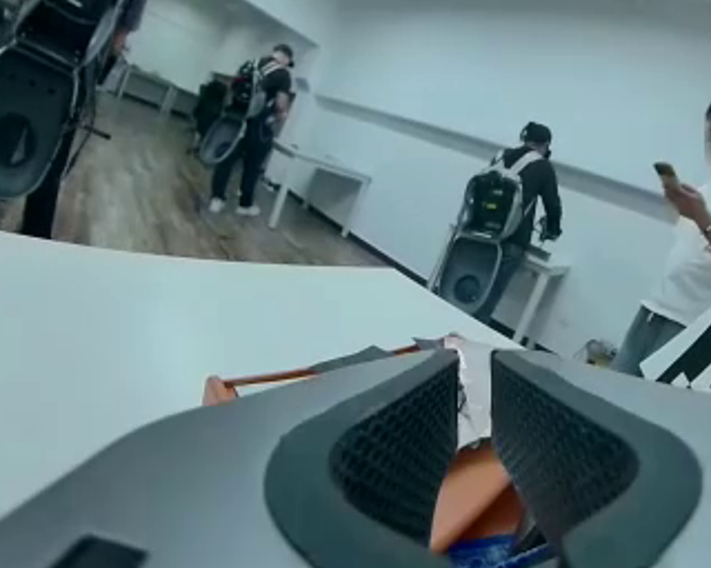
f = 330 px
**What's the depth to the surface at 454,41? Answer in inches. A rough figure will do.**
approximately 101 in

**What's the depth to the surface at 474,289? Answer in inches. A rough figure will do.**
approximately 69 in

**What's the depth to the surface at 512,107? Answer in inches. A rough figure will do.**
approximately 88 in

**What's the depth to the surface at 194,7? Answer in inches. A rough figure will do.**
approximately 144 in

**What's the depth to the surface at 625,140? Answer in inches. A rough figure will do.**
approximately 64 in

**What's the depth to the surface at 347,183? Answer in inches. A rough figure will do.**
approximately 144 in

